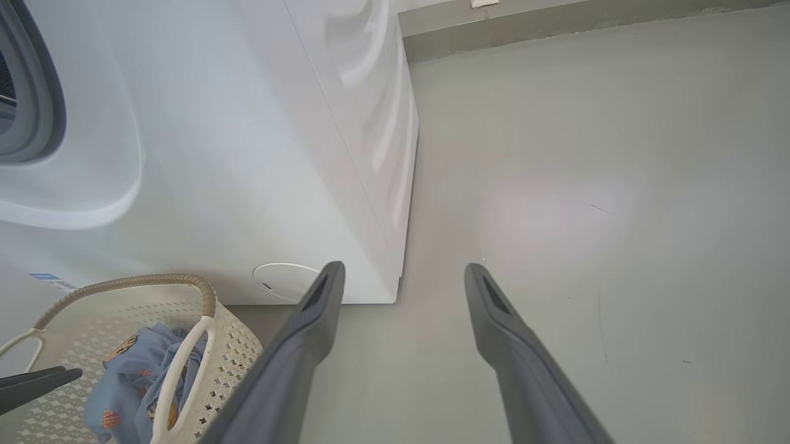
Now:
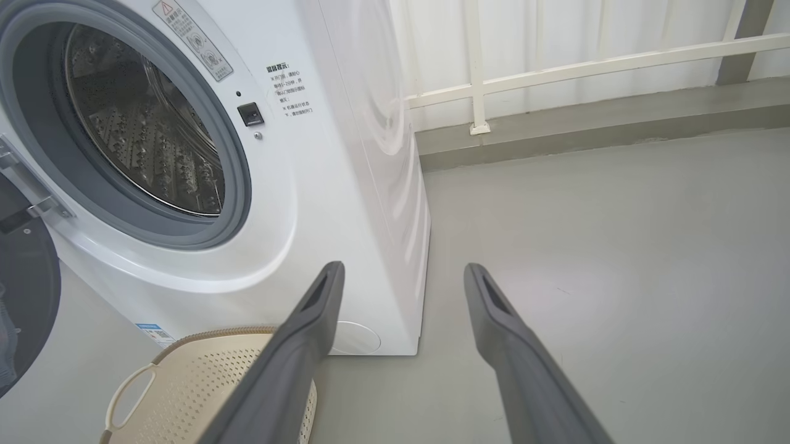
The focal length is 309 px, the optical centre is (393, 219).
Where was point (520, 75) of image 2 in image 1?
out of view
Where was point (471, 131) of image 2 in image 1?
[473, 2]
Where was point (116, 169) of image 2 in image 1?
out of view
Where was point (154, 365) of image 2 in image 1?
[38, 330]
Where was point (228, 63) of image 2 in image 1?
out of view
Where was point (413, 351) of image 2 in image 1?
[391, 299]
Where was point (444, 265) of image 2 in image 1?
[434, 179]
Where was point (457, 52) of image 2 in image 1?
out of view
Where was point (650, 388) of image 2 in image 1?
[730, 346]
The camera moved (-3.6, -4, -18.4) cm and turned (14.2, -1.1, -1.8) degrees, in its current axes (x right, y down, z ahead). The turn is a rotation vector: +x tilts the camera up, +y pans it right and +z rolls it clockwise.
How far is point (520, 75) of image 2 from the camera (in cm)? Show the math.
Same point in image 1: out of view, so can't triangulate
Estimated depth ≈ 100.4 cm
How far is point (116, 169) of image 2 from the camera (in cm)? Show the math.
Same point in image 1: out of view, so can't triangulate
Estimated depth ≈ 48.3 cm
